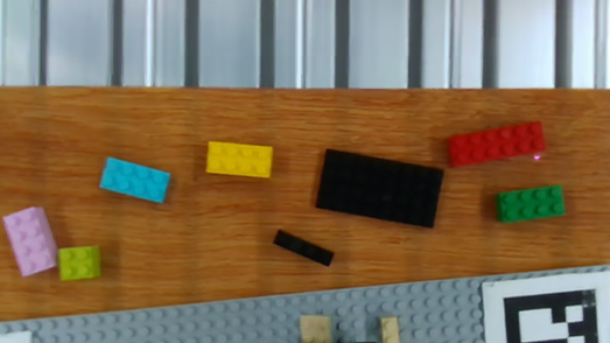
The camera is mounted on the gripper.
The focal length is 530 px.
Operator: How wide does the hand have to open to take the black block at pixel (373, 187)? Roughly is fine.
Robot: 3 centimeters.
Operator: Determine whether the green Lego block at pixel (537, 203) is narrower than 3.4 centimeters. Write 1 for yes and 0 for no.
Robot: 1
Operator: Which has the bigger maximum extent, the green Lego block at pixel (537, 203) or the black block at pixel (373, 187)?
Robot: The black block.
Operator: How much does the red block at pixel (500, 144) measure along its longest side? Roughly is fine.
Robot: 5 centimeters.
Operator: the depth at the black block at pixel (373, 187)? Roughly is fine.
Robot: 28 centimeters.
